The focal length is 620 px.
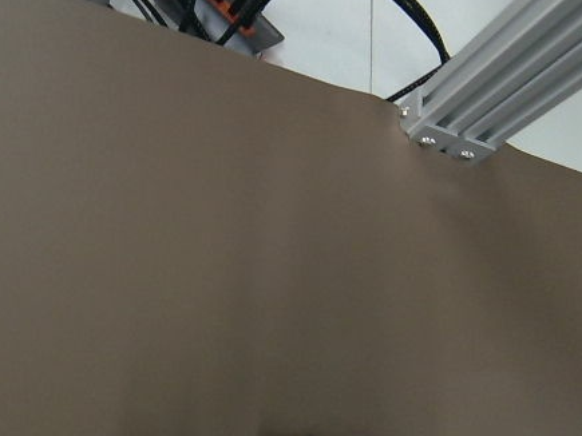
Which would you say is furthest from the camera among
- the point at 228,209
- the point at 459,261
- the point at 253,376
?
the point at 459,261

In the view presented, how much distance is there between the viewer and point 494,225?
44.8 cm

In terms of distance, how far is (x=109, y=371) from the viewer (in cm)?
29.2

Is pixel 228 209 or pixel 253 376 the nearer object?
pixel 253 376

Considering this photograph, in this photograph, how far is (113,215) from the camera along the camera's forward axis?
1.080 feet

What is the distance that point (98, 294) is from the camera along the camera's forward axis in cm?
30.7

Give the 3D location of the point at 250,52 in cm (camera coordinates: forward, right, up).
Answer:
(47.9, -3.1, 12.6)

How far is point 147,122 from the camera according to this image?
1.195ft

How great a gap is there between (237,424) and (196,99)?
19.7 cm

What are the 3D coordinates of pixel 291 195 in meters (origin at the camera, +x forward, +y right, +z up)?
(0.385, 0.000, 0.014)

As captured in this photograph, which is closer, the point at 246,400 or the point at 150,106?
the point at 246,400

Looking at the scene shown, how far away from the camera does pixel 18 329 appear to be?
0.927 ft

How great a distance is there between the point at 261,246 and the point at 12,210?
13.7cm

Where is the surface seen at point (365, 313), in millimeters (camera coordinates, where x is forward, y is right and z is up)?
(371, 44, -57)

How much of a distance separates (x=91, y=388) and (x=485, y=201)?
30.0 cm

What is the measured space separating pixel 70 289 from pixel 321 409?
0.14 m

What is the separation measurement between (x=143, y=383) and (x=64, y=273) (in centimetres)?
6.8

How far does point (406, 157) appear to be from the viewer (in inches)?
17.24

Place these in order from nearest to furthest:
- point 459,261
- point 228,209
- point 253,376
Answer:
point 253,376 → point 228,209 → point 459,261

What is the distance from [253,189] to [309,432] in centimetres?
14.3

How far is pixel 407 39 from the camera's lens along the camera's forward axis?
24.48 inches

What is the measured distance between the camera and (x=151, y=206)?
34.2cm

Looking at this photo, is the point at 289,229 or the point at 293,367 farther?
the point at 289,229
